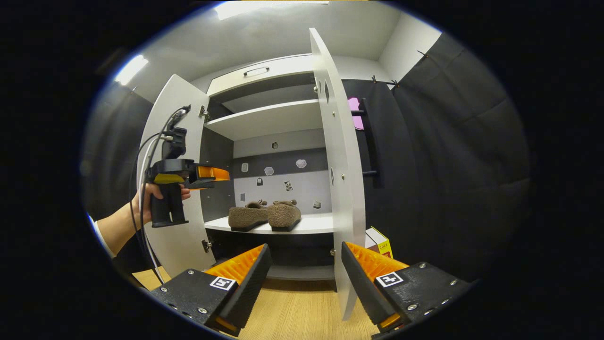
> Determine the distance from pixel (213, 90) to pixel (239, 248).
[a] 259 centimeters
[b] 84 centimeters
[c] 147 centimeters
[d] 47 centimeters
b
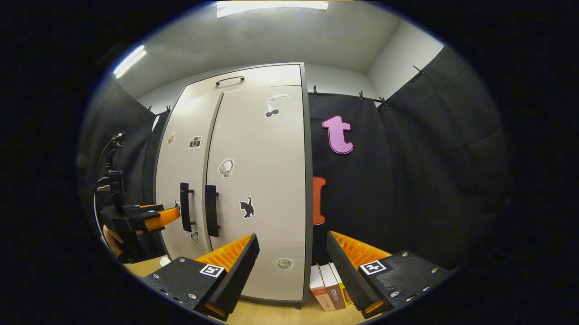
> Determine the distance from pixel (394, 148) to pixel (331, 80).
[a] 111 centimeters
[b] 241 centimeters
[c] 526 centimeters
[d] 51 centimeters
a
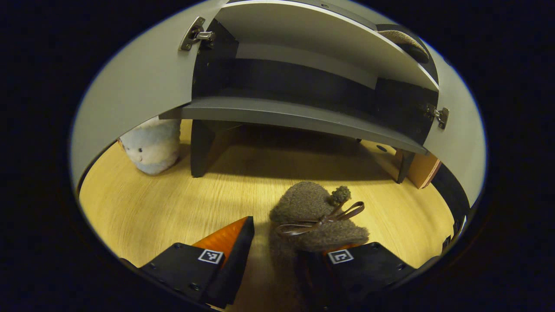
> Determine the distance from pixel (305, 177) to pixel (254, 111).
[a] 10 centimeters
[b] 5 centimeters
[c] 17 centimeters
c
